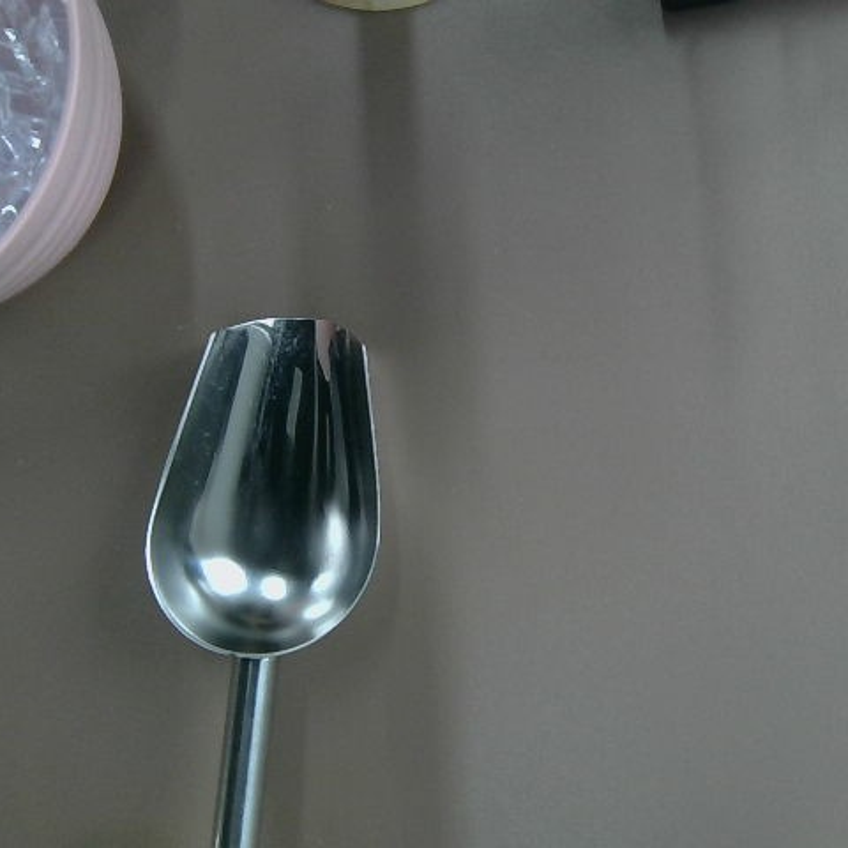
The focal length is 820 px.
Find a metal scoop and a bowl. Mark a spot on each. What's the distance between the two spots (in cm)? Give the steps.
Metal scoop: pixel (264, 530), depth ≈ 35.0 cm
Bowl: pixel (71, 184), depth ≈ 30.8 cm
Offset across the image ≈ 14.9 cm
Depth offset = 35.0 - 30.8 = 4.2 cm
Distance = √(offset across the image² + depth offset²) = √(14.9² + 4.2²) = 15.5 cm
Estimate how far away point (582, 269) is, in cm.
37.8
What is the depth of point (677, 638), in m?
0.376
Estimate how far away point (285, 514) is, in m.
0.352
